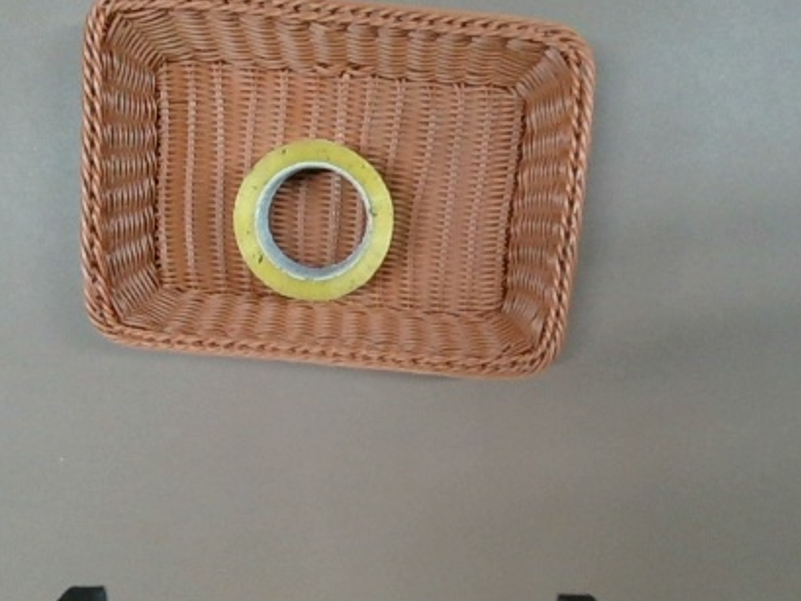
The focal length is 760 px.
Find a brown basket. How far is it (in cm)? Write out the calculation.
Position in the image: (467, 106)
Endpoints: (84, 159), (581, 203)
Size in the image = √((581 − 84)² + (203 − 159)²) = 499 px
True size ≈ 34.5 cm
Depth = focal length × true size / size in the image = 760 × 34.5 / 499 = 52.5 cm
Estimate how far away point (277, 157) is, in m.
0.526
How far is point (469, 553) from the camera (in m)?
0.646
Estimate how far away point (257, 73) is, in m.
0.563
